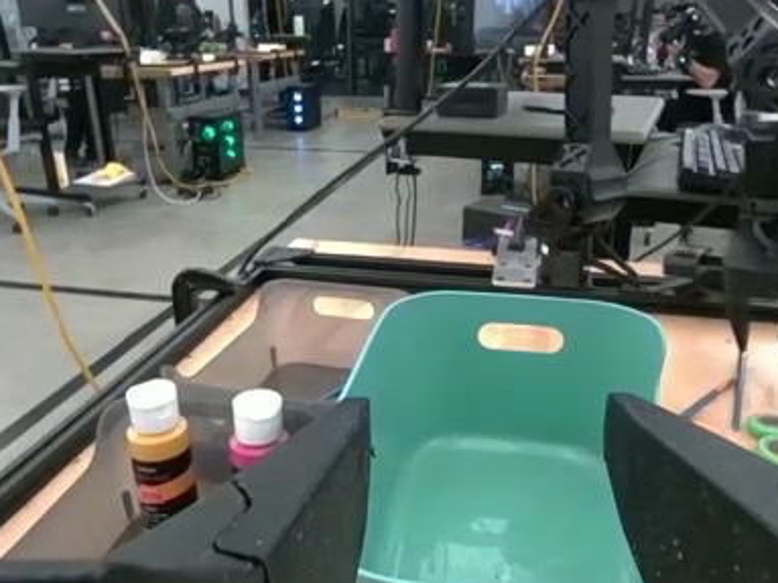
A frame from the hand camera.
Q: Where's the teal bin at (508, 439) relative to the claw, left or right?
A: right
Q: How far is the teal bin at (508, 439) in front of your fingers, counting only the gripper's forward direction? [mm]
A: 341 millimeters
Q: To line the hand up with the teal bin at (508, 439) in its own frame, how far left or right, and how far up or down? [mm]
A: 55 millimeters to the right, then 216 millimeters down
